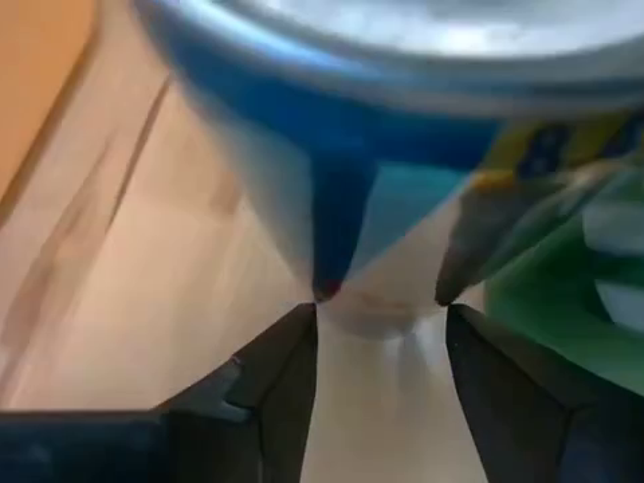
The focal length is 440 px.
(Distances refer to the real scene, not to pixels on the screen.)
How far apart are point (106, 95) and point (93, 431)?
0.18 metres

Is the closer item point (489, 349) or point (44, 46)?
point (489, 349)

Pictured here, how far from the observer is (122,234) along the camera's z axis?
16.2 centimetres

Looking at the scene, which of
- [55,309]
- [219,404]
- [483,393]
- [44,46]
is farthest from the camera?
[44,46]

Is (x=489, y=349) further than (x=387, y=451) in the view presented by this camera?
No

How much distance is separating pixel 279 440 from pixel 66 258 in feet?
0.42

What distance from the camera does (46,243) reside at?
16.3 cm

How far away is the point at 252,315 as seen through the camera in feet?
0.49

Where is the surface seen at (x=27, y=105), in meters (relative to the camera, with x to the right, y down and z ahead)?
(-0.111, -0.052, 0.169)

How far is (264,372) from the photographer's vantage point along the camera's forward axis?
0.07 metres

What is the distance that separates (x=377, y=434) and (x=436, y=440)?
0.062 feet

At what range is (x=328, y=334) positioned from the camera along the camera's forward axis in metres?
0.15

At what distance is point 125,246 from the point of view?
0.528 ft

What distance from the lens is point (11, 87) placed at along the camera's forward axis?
174mm

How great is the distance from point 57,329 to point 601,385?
0.16 meters

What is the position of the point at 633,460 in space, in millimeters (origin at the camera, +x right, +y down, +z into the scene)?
(34, 24, 45)

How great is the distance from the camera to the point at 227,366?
71mm
